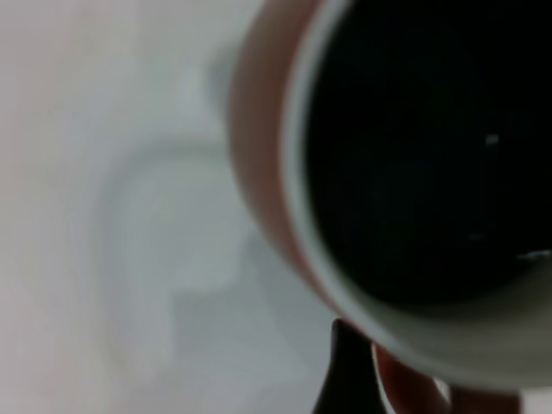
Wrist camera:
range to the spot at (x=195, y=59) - 17.5 cm
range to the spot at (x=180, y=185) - 18.3 cm
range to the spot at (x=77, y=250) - 18.3 cm
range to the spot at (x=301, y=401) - 20.6 cm
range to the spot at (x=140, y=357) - 19.4 cm
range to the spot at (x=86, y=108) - 17.4 cm
